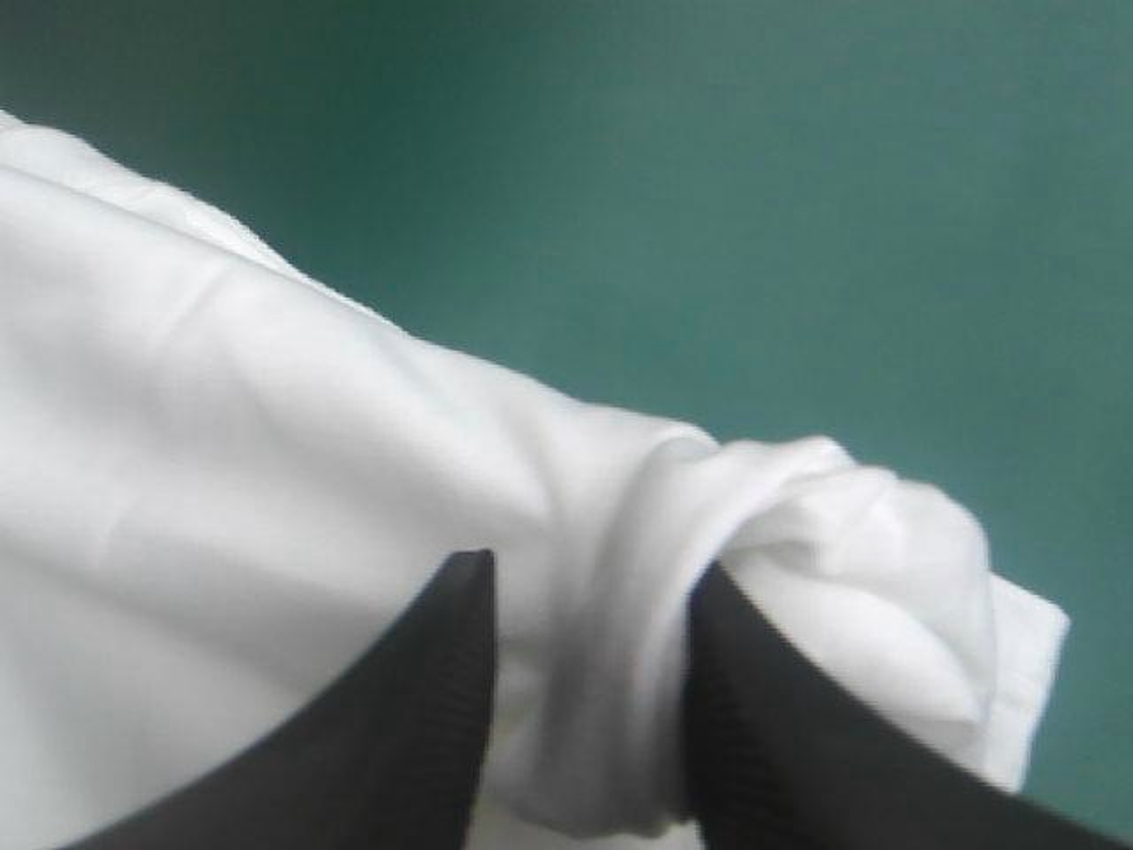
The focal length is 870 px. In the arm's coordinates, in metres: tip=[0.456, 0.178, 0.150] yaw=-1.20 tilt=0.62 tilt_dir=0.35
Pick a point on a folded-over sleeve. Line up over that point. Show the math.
Folded-over sleeve: at (245, 464)
Going straight down, the gripper lands at: (573, 613)
Gap right in the image ≈ -0.056 m
Gap up in the image ≈ 0.024 m
Image right, in the arm's axes = (cos(yaw), sin(yaw)) = (cos(-1.20), sin(-1.20)) = (0.362, -0.932)
Image up, in the arm's axes = (-sin(yaw), cos(yaw)) = (0.932, 0.362)
Move = gap right · image right + gap up · image up = -0.056 · (0.362, -0.932) + 0.024 · (0.932, 0.362) = (0.002, 0.061) m
New position = tip + move = (0.456, 0.178) + (0.002, 0.061) = (0.458, 0.239) m
Distance to move = √(0.002² + 0.061²) = 0.061 m
Lined up before moving (within 0.02 m)? 0.061 ≥ 0.02, so no
